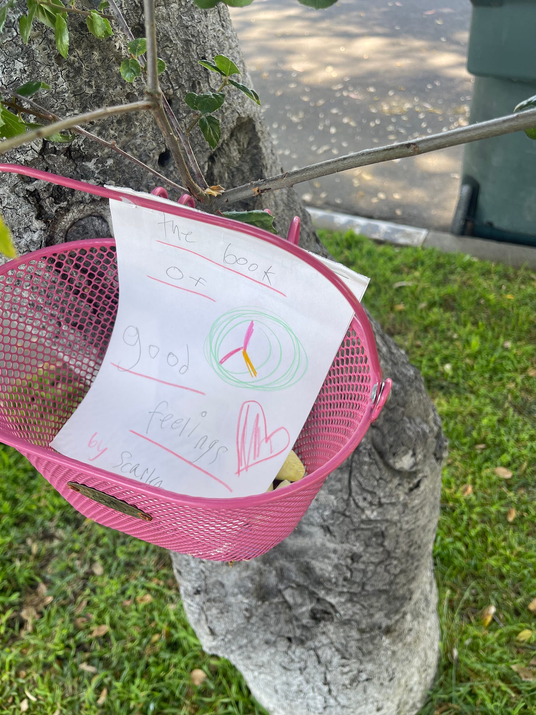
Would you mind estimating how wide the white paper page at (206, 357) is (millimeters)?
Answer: It measures about 215 mm.
